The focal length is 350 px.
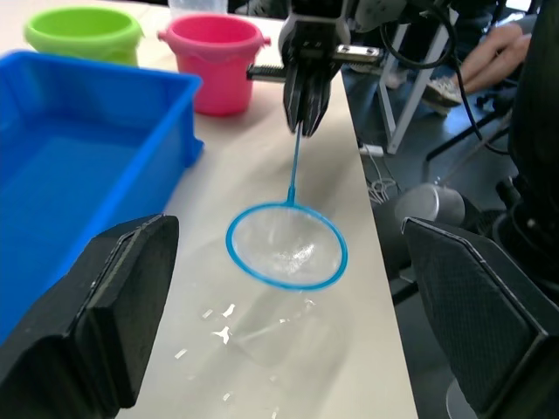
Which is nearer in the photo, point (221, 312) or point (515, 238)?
point (221, 312)

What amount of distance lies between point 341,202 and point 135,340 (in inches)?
12.48

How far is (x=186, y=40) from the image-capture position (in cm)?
37.9

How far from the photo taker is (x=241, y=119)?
0.467 meters

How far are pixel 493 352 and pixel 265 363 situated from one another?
0.197 meters

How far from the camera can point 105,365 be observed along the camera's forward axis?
6.1cm

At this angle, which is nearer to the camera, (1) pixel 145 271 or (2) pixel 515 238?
(1) pixel 145 271

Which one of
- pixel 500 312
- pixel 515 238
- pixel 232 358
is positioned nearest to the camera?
pixel 500 312

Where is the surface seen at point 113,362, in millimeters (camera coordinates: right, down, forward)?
(-29, 28, 62)

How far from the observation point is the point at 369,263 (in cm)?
30.6

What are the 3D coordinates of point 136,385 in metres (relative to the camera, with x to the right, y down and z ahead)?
(-0.028, 0.035, 0.069)

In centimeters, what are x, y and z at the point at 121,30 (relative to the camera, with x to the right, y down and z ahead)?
(-18.2, -21.2, 40.8)

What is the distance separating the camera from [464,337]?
7.2 cm

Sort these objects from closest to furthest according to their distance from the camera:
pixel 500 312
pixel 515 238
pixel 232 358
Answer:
pixel 500 312, pixel 232 358, pixel 515 238

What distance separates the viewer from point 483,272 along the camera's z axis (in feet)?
0.221

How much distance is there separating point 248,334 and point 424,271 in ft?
0.618

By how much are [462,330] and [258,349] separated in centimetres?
19.4

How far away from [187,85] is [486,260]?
1.070ft

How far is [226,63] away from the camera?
385 millimetres

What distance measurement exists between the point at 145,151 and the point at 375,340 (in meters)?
0.219

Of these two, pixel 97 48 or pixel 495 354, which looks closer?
pixel 495 354

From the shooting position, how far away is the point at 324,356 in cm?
24.4

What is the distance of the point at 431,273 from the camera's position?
0.280 ft
